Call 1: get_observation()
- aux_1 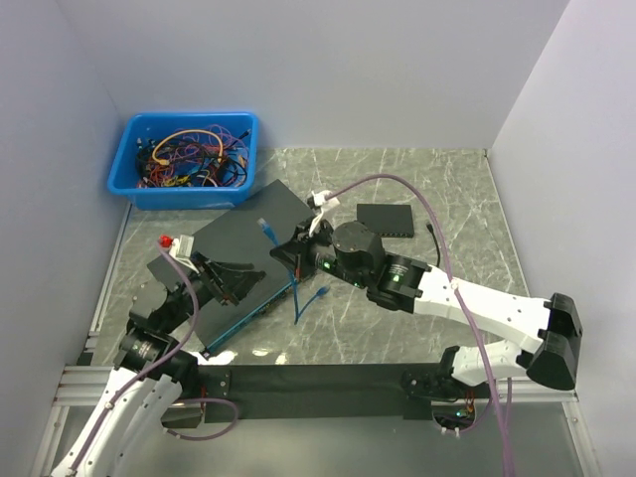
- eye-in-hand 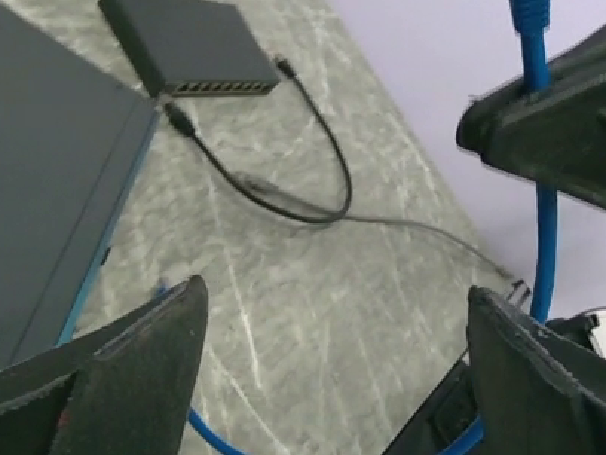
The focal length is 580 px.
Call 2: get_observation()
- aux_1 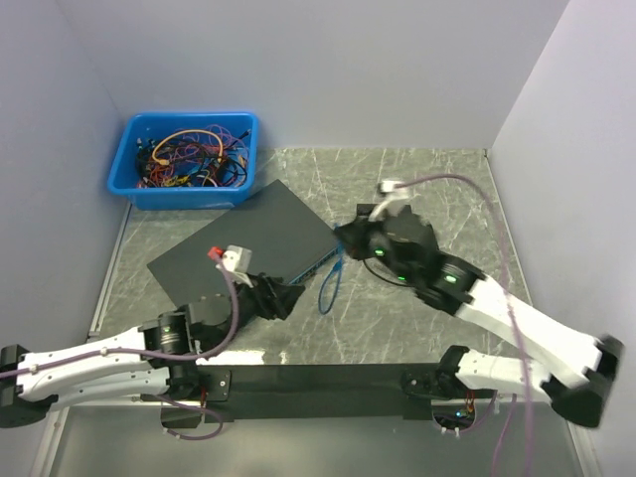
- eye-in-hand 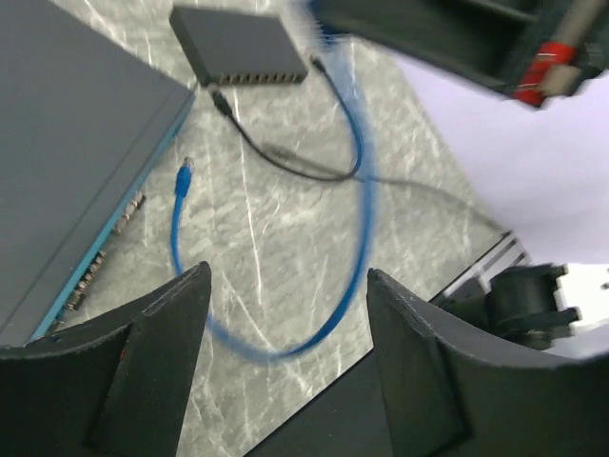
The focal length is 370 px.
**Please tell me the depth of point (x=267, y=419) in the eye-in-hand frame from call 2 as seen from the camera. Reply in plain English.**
32.6 cm from the camera.

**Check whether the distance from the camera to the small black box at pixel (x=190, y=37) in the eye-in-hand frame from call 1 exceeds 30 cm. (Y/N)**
Y

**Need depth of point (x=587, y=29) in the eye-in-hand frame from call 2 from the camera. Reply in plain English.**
11.9 cm, roughly.

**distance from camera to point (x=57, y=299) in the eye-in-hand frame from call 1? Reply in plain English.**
31.6 cm.

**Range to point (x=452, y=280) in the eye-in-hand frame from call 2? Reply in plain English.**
Its depth is about 54.5 cm.

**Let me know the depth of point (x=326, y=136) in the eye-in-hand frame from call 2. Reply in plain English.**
It's 51.9 cm away.

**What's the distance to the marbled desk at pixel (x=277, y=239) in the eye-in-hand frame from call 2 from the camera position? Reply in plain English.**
Around 40.6 cm.

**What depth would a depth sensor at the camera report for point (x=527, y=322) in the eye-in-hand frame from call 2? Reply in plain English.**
About 38.6 cm from the camera.

